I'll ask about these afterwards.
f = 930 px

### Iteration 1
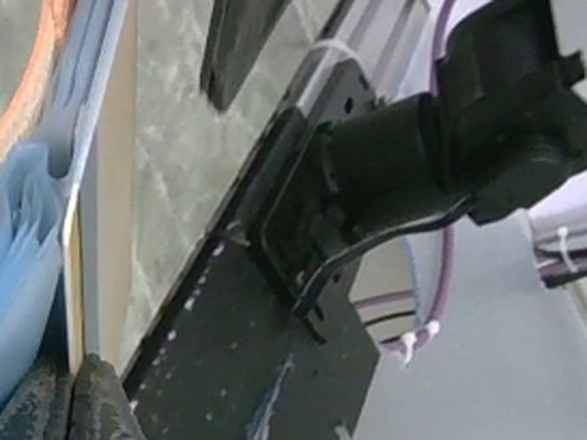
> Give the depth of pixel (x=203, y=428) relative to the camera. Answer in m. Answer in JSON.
{"estimate_m": 0.368}

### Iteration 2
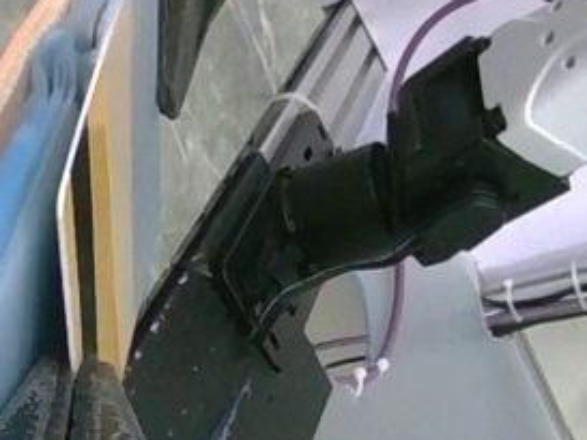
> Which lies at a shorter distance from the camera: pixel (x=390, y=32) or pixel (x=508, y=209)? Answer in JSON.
{"estimate": "pixel (x=508, y=209)"}
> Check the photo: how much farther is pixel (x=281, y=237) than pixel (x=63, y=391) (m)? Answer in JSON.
{"estimate_m": 0.398}
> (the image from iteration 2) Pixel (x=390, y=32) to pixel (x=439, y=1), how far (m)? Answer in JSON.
{"estimate_m": 0.046}
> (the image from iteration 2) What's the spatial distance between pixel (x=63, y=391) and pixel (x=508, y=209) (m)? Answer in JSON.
{"estimate_m": 0.386}
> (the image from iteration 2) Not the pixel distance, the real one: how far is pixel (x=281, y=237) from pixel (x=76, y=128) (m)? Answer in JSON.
{"estimate_m": 0.393}
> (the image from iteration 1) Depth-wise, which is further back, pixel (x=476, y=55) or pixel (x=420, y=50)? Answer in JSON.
{"estimate": "pixel (x=420, y=50)"}
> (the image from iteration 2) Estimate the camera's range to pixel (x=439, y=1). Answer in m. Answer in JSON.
{"estimate_m": 0.766}
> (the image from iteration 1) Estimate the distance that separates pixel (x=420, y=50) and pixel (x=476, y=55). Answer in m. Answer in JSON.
{"estimate_m": 0.270}
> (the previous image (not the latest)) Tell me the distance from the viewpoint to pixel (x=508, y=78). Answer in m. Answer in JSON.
{"estimate_m": 0.434}
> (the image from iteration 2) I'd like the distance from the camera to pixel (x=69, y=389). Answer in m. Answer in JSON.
{"estimate_m": 0.122}
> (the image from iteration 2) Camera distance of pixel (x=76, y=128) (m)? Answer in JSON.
{"estimate_m": 0.125}
